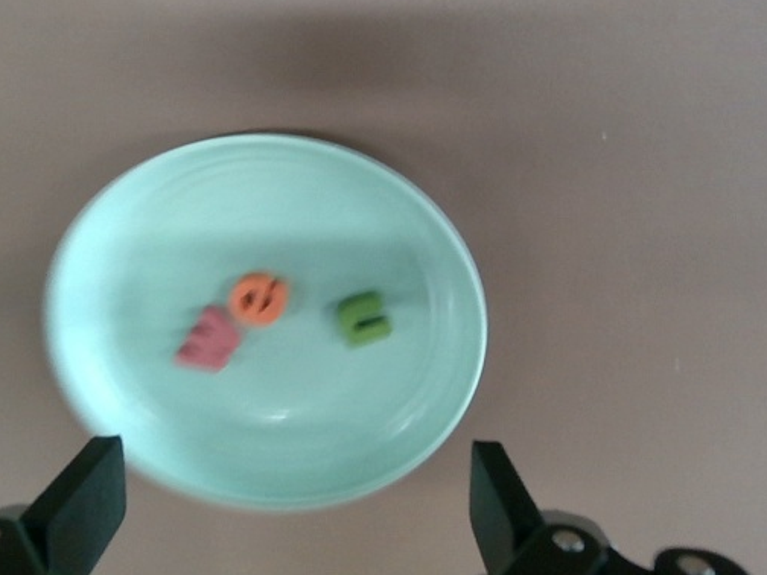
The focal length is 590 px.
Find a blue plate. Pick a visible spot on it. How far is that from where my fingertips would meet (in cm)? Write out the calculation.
Where the fingertips would meet: pixel (302, 452), depth: about 16.4 cm
Blue plate: pixel (312, 422), depth: about 31.0 cm
Forward = object depth - fingertip depth = 31.0 - 16.4 = 14.6 cm
Right of the fingertips: about -0.4 cm
Down from the fingertips: about 3.7 cm
Distance = sqrt(forward^2 + right^2 + down^2) = sqrt(14.6^2 + (-0.4)^2 + 3.7^2) = 15.1 cm
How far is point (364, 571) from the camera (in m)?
0.36
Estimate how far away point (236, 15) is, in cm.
24.0
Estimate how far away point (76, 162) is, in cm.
26.5
